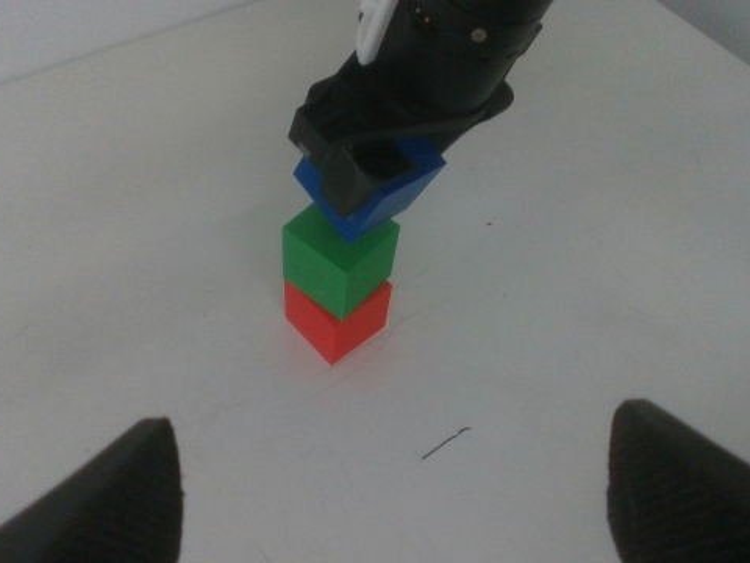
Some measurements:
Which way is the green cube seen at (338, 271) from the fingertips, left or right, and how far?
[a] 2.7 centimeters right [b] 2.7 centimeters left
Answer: b
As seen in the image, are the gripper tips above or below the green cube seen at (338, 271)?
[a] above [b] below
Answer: b
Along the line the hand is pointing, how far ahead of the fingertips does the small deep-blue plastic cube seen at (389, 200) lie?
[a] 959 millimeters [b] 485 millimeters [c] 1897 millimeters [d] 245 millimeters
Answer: d
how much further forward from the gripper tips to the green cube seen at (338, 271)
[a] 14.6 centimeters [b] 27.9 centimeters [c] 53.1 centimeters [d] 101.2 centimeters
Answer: b
